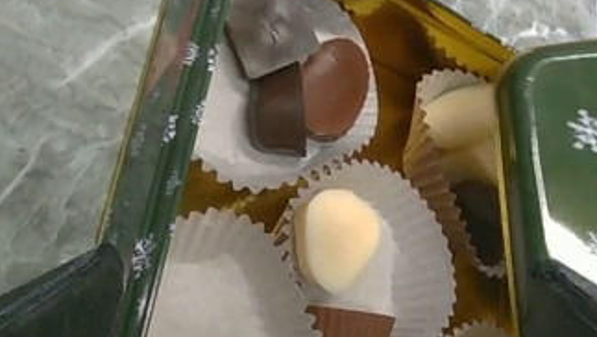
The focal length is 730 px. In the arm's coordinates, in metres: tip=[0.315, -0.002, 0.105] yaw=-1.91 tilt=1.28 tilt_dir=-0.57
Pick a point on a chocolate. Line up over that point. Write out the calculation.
Chocolate: at (339, 67)
Spot straight below the gripper: (155, 314)
Offset right in the picture ≈ 0.051 m
Offset up in the picture ≈ 0.088 m
Picture right, in the arm's axes = (cos(yaw), sin(yaw)) = (cos(-1.91), sin(-1.91)) = (-0.333, -0.943)
Picture up, in the arm's axes = (-sin(yaw), cos(yaw)) = (0.943, -0.333)
Move = offset right * picture right + offset up * picture up = 0.051 * (-0.333, -0.943) + 0.088 * (0.943, -0.333) = (0.066, -0.077) m
New position = tip + move = (0.315, -0.002) + (0.066, -0.077) = (0.381, -0.079) m
Distance to move = sqrt(0.066^2 + (-0.077)^2) = 0.101 m
Already lined up (within 0.02 m)? 0.101 >= 0.02, so no
